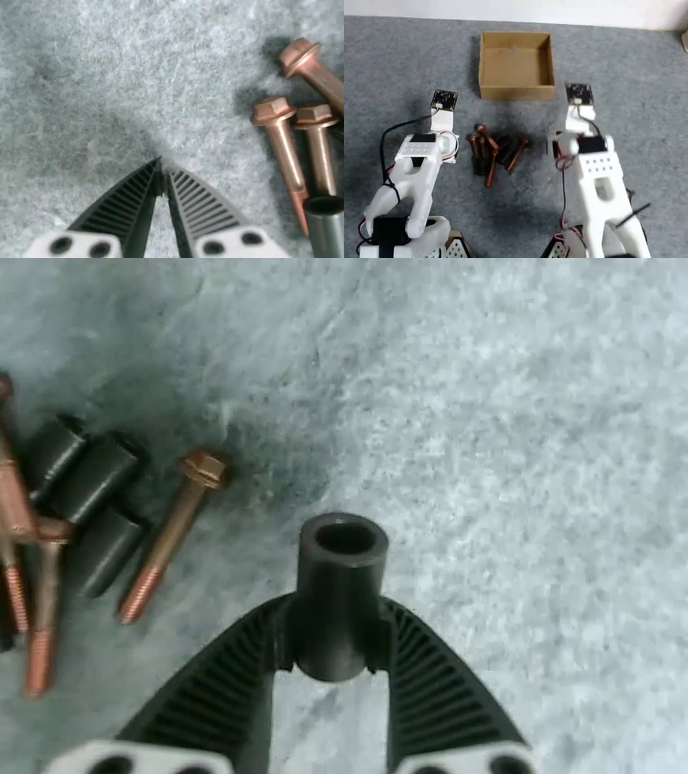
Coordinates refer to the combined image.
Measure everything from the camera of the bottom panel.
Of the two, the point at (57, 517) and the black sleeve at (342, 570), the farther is the point at (57, 517).
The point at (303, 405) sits 177 millimeters from the camera.
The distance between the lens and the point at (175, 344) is 181 millimeters.
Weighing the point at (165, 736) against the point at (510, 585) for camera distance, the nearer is the point at (165, 736).
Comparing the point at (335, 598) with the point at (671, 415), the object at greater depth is the point at (671, 415).
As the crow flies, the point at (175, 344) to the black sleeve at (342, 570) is 126 millimeters.
